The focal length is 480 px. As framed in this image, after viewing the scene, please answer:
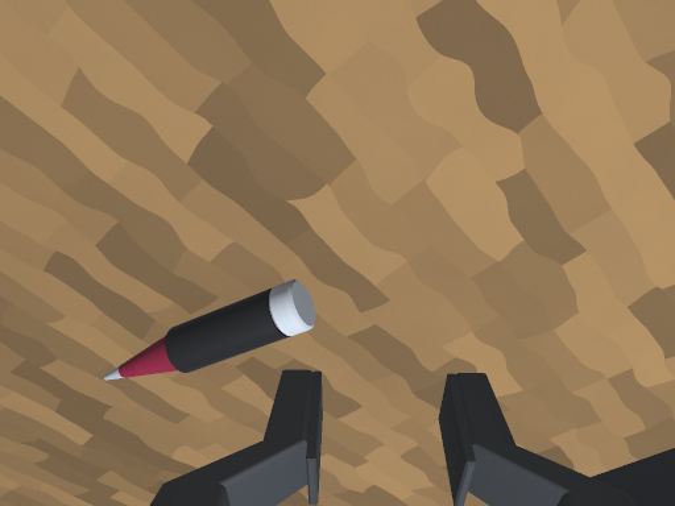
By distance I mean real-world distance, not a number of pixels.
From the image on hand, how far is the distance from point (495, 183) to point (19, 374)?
0.213 m

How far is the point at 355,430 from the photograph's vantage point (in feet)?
0.742

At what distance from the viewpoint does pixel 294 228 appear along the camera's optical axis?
0.525 feet

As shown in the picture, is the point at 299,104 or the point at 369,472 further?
the point at 369,472

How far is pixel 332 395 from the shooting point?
0.212 meters

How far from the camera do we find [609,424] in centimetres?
21.8

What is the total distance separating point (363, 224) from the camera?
15.8 centimetres

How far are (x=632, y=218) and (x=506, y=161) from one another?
4.8 centimetres

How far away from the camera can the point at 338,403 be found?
0.705 ft

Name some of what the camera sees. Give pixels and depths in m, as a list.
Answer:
- marker [226,332]: 0.166 m

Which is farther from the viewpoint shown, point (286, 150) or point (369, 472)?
point (369, 472)

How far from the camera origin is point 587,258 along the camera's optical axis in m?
0.163

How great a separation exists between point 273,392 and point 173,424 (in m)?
0.057

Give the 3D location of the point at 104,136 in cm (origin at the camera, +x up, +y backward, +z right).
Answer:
(3.5, -14.3, -7.0)

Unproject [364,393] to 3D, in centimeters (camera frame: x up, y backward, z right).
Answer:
(-6.2, -21.0, 1.2)

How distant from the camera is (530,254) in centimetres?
16.3

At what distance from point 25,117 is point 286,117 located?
0.077 m

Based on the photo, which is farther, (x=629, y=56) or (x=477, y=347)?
(x=477, y=347)
